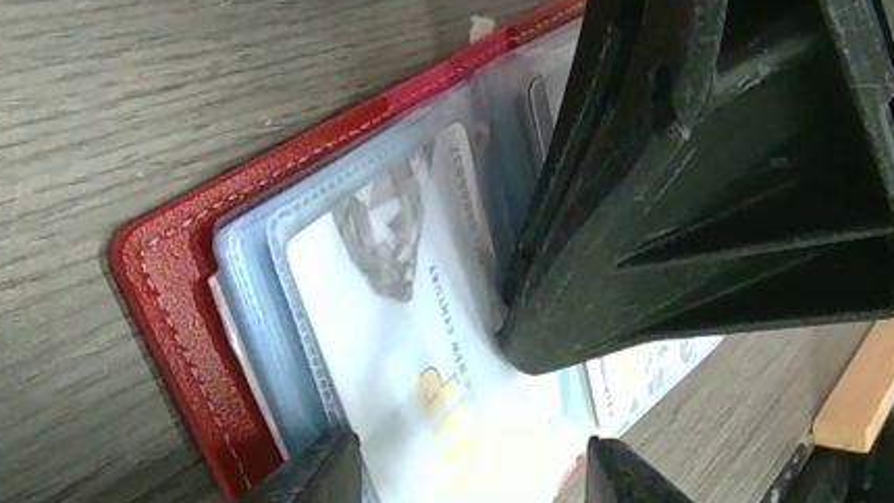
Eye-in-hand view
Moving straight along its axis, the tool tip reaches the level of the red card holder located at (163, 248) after 8 mm.
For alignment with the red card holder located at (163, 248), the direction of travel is left.
